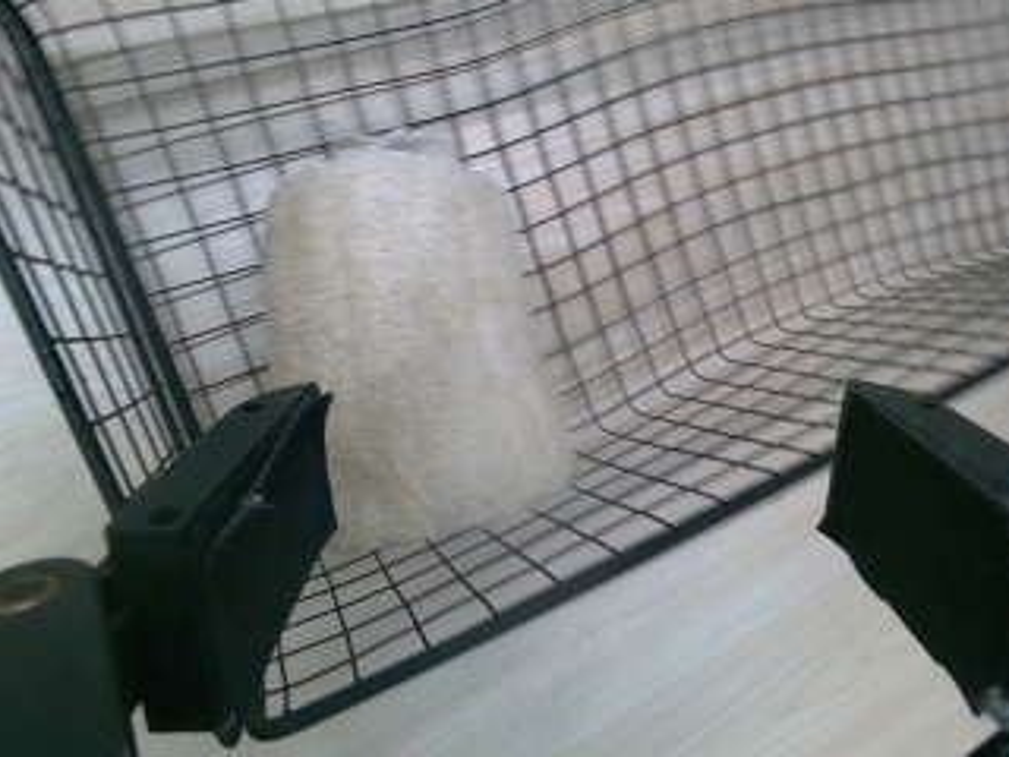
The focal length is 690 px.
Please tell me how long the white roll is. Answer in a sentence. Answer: It comes to about 7.9 cm.
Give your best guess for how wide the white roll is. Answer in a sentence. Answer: It measures about 5.5 cm.
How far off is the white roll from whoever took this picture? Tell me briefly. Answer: Roughly 13.3 cm.
